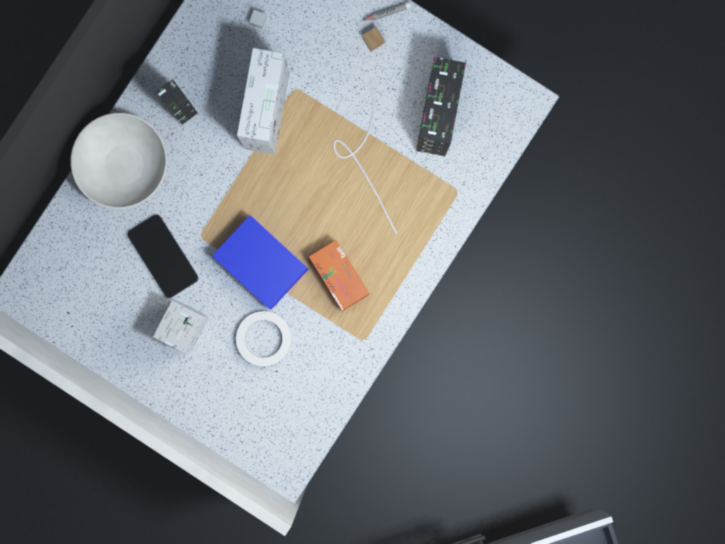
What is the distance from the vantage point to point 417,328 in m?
3.60

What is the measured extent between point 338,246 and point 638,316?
103.9cm

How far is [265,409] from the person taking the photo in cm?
293.0

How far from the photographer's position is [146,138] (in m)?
2.93

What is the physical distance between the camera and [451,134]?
276.3cm

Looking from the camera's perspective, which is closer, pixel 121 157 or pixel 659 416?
pixel 121 157

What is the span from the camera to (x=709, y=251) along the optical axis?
11.830 feet

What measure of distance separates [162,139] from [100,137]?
0.406ft

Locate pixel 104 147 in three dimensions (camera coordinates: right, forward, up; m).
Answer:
(-0.520, 2.947, 0.250)

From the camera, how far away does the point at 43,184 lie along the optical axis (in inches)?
116.97

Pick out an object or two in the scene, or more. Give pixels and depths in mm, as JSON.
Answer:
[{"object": "marker", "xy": [389, 11], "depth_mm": 2953}]

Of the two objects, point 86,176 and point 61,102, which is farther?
point 86,176

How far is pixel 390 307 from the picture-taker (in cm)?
293.9

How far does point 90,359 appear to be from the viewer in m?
2.94

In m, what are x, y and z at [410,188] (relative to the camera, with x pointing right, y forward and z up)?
(0.098, 2.949, 0.168)

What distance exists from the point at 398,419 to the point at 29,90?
122.3 cm

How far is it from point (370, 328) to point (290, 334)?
16.1cm

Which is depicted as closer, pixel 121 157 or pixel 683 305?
pixel 121 157
